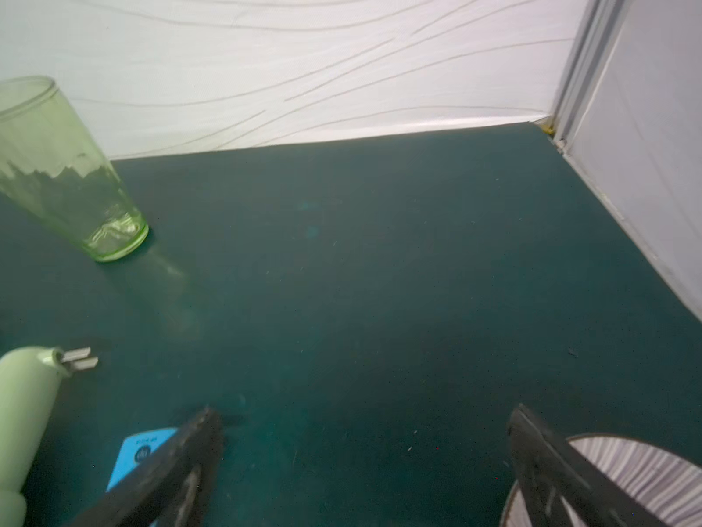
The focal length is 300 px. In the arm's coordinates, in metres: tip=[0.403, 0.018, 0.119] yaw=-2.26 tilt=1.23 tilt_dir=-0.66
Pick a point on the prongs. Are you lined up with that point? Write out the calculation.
Prongs: at (78, 355)
Going straight down, the gripper lands at: (372, 489)
Gap right in the image ≈ -0.239 m
Gap up in the image ≈ 0.082 m
Image right, in the arm's axes = (cos(yaw), sin(yaw)) = (cos(-2.26), sin(-2.26)) = (-0.636, -0.772)
Image up, in the arm's axes = (-sin(yaw), cos(yaw)) = (0.772, -0.636)
Move = gap right · image right + gap up · image up = -0.239 · (-0.636, -0.772) + 0.082 · (0.772, -0.636) = (0.215, 0.132) m
Target = tip + move = (0.403, 0.018) + (0.215, 0.132) = (0.618, 0.150) m
Length of the move = √(0.215² + 0.132²) = 0.252 m
Lined up (within 0.02 m)? 0.252 ≥ 0.02, so no
